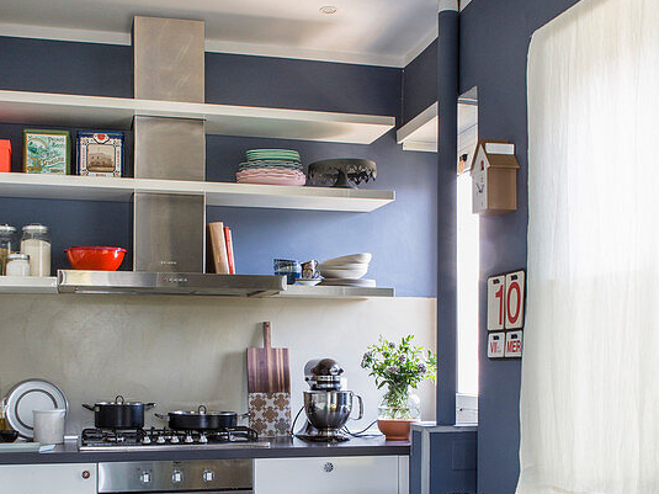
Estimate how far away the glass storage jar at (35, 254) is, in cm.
392.6
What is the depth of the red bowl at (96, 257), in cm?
391.0
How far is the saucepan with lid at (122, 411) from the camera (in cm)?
394.3
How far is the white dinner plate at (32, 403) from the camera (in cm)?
406.2
